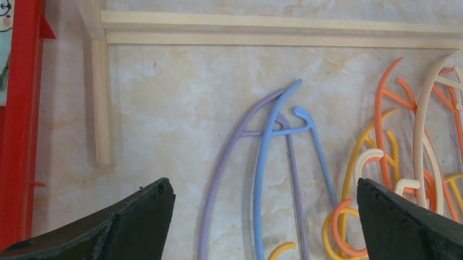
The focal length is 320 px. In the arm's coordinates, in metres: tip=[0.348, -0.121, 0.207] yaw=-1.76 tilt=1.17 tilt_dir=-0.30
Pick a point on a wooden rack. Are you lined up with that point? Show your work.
Wooden rack: at (301, 31)
Going straight down, the gripper lands at: (216, 215)
Offset right in the picture ≈ 0.080 m
Offset up in the picture ≈ 0.203 m
Picture right, in the arm's axes = (cos(yaw), sin(yaw)) = (cos(-1.76), sin(-1.76)) = (-0.188, -0.982)
Picture up, in the arm's axes = (-sin(yaw), cos(yaw)) = (0.982, -0.188)
Move = offset right × picture right + offset up × picture up = 0.080 × (-0.188, -0.982) + 0.203 × (0.982, -0.188) = (0.184, -0.117) m
Target = tip + move = (0.348, -0.121) + (0.184, -0.117) = (0.532, -0.238) m
Distance to move = √(0.184² + (-0.117)²) = 0.218 m
Lined up (within 0.02 m)? 0.218 ≥ 0.02, so no
